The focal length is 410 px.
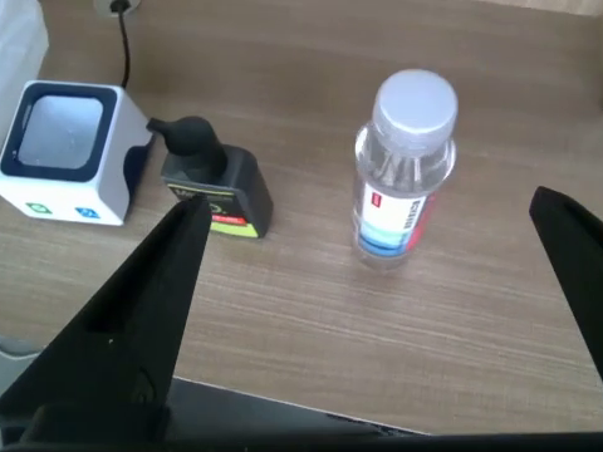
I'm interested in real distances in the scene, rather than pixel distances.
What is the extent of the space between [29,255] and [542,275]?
0.466 m

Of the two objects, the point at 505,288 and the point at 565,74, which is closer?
the point at 505,288

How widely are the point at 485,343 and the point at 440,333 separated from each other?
3.8 cm

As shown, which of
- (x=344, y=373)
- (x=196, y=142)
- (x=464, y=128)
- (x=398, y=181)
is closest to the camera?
(x=398, y=181)

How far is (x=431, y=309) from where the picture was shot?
1.136ft

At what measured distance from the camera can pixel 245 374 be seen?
342mm

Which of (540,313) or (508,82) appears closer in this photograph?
(540,313)

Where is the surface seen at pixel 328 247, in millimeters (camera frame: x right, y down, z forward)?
(26, 20, 374)

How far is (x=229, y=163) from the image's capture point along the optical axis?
0.299 metres

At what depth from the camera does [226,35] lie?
477mm

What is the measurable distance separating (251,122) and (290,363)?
0.797 ft

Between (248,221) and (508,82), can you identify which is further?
(508,82)

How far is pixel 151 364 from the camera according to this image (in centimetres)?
8.3

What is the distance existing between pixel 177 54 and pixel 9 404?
0.473 metres

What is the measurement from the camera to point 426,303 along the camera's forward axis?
1.143 ft

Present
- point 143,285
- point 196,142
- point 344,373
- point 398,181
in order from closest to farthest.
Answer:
point 143,285
point 398,181
point 196,142
point 344,373

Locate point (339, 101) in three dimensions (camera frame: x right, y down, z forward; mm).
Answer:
(41, -133, 430)

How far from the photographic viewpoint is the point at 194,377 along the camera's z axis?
0.344 meters

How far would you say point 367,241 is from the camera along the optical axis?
30.7cm

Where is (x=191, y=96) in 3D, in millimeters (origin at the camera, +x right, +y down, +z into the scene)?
(-117, -140, 449)

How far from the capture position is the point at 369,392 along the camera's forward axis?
327mm

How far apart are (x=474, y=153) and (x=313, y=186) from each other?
0.165m

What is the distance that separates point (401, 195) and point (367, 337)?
16.5 centimetres
